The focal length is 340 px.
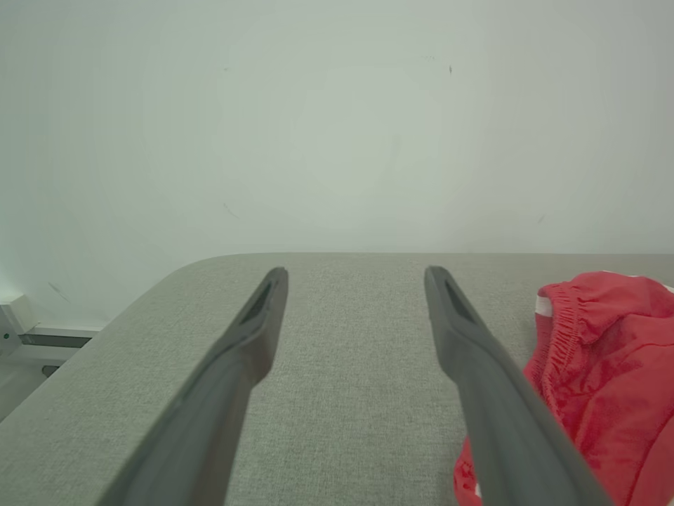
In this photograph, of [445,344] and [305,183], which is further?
[305,183]

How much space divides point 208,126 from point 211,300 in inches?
14.46

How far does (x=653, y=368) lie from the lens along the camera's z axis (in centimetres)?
20.3

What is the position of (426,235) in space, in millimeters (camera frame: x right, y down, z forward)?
(175, -33, 654)

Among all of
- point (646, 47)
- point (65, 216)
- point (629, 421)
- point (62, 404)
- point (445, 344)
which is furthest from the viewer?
point (65, 216)

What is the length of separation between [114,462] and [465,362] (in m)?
0.262

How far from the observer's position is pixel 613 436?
0.608 feet

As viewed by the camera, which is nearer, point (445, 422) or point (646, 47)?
point (445, 422)

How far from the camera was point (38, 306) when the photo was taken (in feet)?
2.759

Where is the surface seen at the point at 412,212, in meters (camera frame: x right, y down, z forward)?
(0.144, -0.076, 0.640)

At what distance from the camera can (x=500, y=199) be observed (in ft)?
2.005

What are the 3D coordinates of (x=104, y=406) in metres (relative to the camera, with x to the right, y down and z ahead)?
(-0.190, 0.126, 0.274)

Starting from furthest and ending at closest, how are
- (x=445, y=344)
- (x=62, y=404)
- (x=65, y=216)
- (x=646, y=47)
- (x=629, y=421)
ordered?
(x=65, y=216) → (x=646, y=47) → (x=62, y=404) → (x=629, y=421) → (x=445, y=344)

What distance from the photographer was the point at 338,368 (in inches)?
11.01

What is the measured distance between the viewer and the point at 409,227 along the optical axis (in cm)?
65.2

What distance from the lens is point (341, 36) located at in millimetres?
547

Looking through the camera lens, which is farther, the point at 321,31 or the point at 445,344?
the point at 321,31

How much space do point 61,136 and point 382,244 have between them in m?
0.656

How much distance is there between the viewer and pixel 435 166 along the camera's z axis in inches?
23.78

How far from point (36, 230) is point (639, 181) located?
121.7 centimetres

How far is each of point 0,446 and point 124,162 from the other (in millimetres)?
552

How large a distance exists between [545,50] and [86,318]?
43.40 inches

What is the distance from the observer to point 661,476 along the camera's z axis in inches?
6.24
